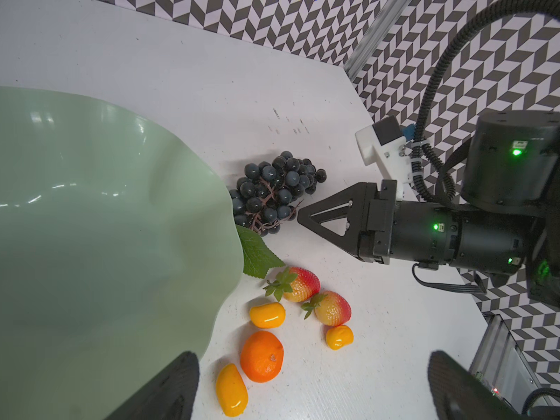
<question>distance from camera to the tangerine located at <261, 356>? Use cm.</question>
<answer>about 20.9 centimeters</answer>
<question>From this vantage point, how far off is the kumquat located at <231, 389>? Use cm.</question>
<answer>about 19.7 centimeters</answer>
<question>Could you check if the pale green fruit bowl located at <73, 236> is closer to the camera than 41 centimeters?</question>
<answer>yes</answer>
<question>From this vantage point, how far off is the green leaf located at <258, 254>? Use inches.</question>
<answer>about 10.0 inches</answer>
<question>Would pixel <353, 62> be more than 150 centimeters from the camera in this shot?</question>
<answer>no</answer>
